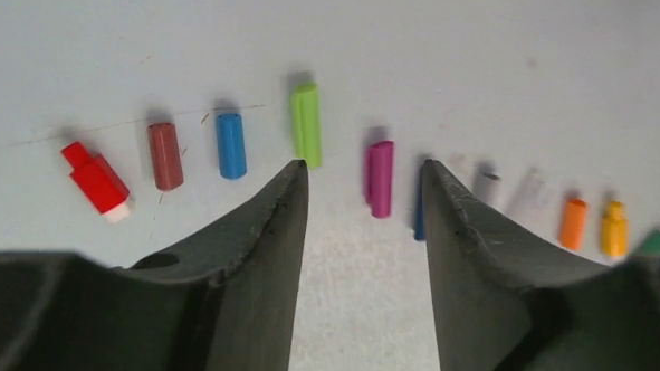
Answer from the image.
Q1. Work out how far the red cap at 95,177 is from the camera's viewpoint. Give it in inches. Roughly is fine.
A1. 8 inches

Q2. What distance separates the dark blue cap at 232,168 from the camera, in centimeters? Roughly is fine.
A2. 23 centimeters

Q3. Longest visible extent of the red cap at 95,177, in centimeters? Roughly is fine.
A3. 4 centimeters

